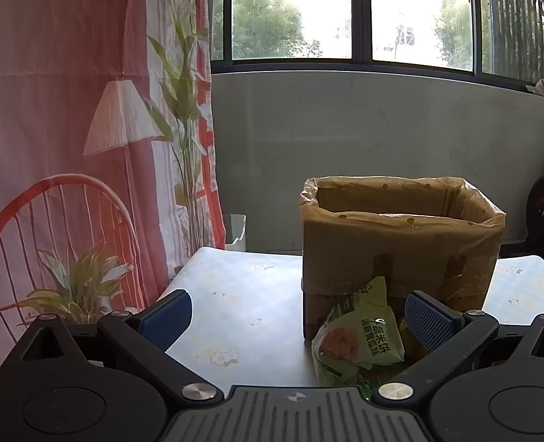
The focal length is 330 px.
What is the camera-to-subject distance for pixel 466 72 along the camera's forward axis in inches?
62.31

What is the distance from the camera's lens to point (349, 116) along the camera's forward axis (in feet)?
5.284

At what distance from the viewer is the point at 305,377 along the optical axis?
447 mm

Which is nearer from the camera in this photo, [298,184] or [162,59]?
[162,59]

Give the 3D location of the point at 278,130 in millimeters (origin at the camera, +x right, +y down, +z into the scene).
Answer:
(30, -459, 1654)

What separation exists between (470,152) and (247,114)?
1265 millimetres

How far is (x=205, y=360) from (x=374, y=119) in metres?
1.485

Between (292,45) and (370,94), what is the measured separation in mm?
496

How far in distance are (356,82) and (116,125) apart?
1.342 metres

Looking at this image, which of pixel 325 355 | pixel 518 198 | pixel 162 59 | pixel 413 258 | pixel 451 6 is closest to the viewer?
pixel 325 355

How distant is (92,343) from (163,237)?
2.222 feet

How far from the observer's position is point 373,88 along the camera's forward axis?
1.550m

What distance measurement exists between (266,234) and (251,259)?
1.078 m

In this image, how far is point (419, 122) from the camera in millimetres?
1598

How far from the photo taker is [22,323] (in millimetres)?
319

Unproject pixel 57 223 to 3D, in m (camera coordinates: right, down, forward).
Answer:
(-0.302, 0.005, 0.400)

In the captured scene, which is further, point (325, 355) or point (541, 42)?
point (541, 42)

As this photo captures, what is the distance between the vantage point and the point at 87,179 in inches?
18.21

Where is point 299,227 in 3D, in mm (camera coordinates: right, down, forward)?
(153, 38, 1853)

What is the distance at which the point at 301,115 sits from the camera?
5.328 feet

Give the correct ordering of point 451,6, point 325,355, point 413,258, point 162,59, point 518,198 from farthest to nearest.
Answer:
1. point 518,198
2. point 451,6
3. point 162,59
4. point 413,258
5. point 325,355

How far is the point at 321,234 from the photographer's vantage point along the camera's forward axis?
0.448 m

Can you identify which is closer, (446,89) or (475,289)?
(475,289)
